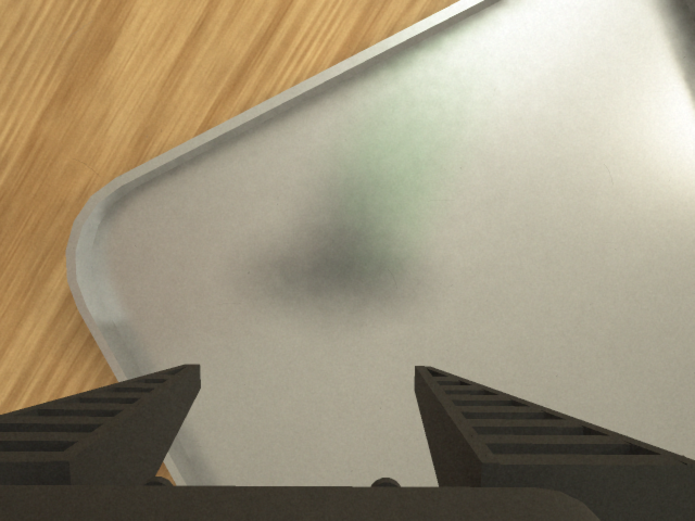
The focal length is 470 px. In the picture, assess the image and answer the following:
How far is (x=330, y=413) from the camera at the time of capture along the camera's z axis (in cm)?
23.3

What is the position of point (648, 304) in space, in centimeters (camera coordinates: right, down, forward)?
(14.7, 2.1, 22.7)

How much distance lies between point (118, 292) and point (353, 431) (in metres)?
0.135

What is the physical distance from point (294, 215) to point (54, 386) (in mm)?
151

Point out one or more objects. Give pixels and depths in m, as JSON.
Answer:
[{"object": "tray", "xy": [417, 244], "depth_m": 0.224}]

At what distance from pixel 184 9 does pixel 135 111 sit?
0.172 ft

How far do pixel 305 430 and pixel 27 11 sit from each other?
0.240 m

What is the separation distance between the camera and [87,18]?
217mm

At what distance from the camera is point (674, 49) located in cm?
21.4

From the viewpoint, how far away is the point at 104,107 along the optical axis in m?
0.221

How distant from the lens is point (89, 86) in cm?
22.0

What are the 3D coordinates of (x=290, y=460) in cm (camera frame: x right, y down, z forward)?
(-2.9, 10.2, 23.6)

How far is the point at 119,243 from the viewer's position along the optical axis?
0.738 ft

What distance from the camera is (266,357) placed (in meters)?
0.231

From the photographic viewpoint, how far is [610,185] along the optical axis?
221 millimetres

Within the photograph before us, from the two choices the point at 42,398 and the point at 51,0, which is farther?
the point at 42,398
